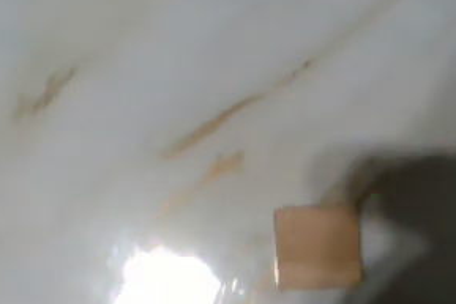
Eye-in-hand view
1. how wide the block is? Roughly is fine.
1 inch
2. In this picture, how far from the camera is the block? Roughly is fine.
10 inches
